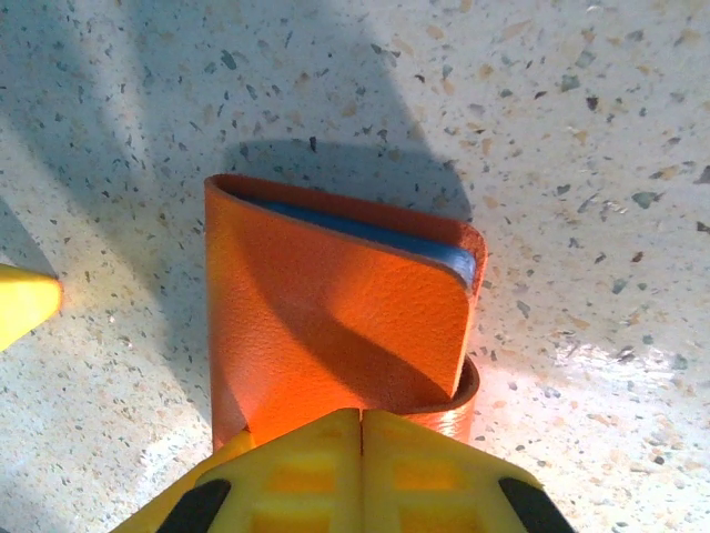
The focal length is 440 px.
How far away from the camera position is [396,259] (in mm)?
89

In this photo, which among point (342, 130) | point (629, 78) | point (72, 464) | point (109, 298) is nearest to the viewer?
point (629, 78)

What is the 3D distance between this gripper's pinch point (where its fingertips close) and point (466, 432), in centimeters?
2.8

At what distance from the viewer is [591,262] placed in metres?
0.090

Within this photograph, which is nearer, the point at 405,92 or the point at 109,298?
the point at 405,92

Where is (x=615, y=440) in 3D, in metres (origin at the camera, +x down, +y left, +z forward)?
(0.040, -0.061, 0.101)

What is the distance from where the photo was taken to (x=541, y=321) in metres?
0.099

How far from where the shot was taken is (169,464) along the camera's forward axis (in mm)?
175

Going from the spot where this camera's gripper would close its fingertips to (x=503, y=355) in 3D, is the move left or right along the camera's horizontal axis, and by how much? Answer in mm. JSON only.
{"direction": "right", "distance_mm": 34}

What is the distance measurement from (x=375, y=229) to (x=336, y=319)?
0.074 feet

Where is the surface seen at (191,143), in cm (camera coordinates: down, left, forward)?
(-3.5, 4.5, 11.8)

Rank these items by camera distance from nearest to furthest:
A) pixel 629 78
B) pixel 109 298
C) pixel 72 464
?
pixel 629 78
pixel 109 298
pixel 72 464

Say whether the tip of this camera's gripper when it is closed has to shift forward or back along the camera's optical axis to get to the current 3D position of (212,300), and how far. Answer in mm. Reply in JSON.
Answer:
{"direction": "forward", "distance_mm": 25}

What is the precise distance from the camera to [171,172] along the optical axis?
0.408 feet

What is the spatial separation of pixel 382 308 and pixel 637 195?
0.180ft

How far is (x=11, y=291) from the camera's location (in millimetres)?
145

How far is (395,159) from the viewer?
9.9 centimetres

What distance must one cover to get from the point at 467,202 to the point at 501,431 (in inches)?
2.38

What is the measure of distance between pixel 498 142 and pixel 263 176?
5.9 centimetres

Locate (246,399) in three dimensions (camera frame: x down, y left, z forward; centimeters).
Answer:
(3.6, 3.1, 12.3)

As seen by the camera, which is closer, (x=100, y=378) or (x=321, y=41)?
(x=321, y=41)

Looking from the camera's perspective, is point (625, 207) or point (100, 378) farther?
point (100, 378)

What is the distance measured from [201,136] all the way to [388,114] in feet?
0.174

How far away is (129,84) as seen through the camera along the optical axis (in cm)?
12.0

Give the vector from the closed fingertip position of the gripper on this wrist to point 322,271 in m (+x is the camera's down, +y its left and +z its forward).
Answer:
(-0.034, 0.009, 0.004)

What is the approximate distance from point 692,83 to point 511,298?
51 millimetres

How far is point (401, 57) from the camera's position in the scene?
0.091 m
